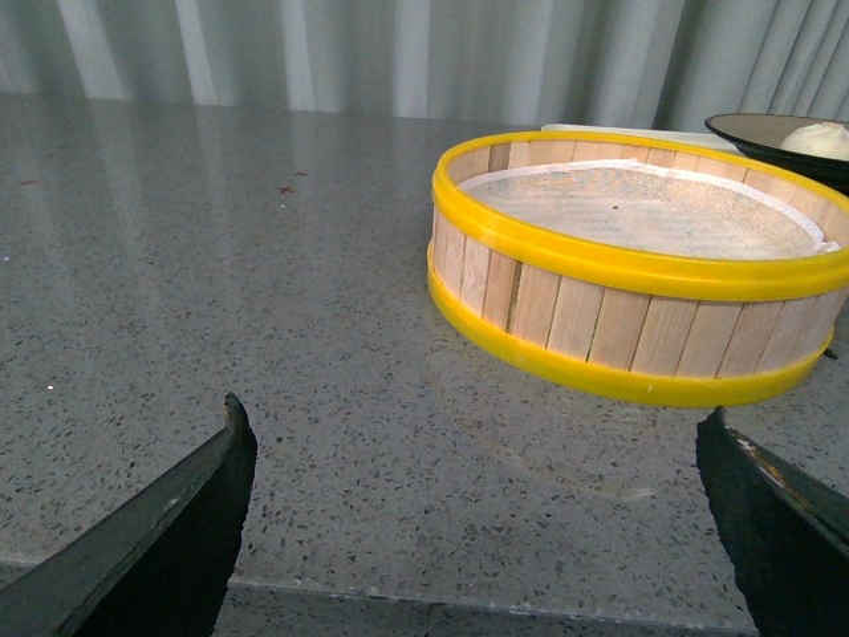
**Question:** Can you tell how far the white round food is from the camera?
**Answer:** 391 millimeters

